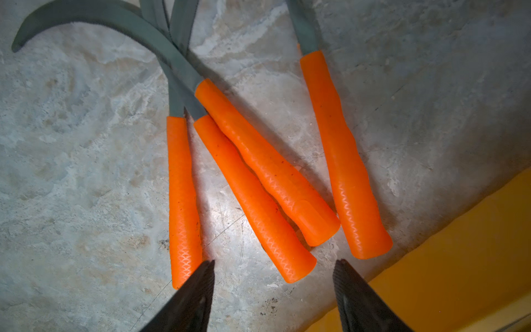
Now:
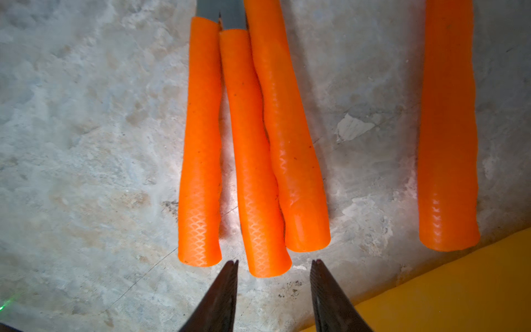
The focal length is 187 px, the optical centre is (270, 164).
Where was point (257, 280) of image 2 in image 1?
[240, 300]
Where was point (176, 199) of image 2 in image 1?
[168, 238]
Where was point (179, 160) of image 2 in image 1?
[167, 207]
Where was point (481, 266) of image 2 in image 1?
[403, 267]
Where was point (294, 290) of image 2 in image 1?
[273, 307]
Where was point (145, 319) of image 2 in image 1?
out of view
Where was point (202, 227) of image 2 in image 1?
[187, 258]
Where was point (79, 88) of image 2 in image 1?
[97, 165]
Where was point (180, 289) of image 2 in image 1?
hidden
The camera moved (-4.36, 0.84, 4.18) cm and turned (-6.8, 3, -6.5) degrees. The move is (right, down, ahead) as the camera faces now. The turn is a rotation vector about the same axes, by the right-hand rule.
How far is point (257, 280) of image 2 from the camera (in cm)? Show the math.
Match in image 1: (240, 300)
Lens distortion: small, but non-square pixels can throw off triangulation
Depth ~ 16.6 cm
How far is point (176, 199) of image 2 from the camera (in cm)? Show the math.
Match in image 1: (168, 238)
Lens distortion: small
Without the rotation = (168, 238) rotated by (6.8, -3, 6.5) degrees = (152, 203)
Disparity in x = 152 - 176 = -24 px
Pixels from centre = 152 - 270 = -118 px
Depth = (focal length * move right - pixels from centre * move ahead) / disparity = (187 * (-4.36) - (-118) * 4.18) / (-24) = (-815.32 - (-493.24)) / (-24) = -322.08 / (-24) = 13.4 cm
